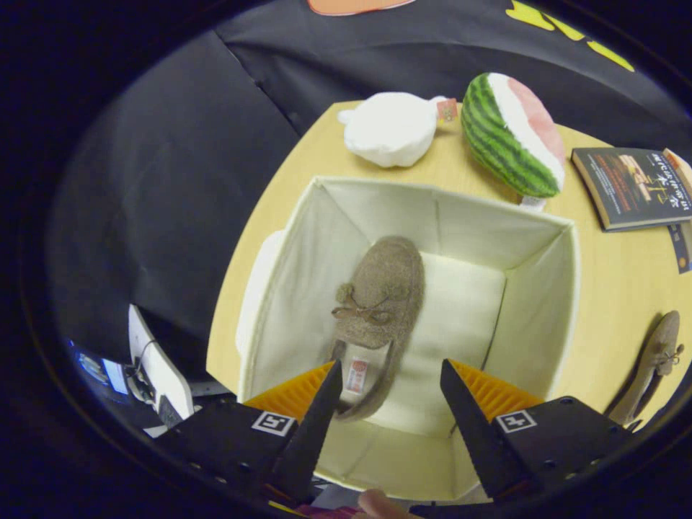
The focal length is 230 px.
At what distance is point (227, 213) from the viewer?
2.512 feet

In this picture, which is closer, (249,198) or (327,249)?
(327,249)

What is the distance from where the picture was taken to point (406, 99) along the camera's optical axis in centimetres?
26.4

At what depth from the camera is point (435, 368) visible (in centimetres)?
21.6

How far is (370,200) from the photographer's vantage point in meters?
0.171

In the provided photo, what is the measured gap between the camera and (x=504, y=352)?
15.3cm

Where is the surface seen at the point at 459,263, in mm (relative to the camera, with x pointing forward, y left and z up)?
(253, -134, -5)

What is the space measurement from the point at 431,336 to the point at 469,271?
0.326ft

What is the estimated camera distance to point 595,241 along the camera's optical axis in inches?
7.33

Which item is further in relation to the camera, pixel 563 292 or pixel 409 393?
pixel 409 393

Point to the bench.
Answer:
(620, 280)

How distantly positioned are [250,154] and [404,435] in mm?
948

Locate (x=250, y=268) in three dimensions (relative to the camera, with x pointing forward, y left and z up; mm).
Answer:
(406, 179, -18)

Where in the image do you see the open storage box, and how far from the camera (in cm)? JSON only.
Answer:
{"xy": [563, 303], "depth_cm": 8.2}

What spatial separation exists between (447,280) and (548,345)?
170mm

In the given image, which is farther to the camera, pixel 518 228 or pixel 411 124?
pixel 411 124

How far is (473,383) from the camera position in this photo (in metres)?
0.091

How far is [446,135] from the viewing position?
0.340 m

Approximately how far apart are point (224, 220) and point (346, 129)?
0.653 metres
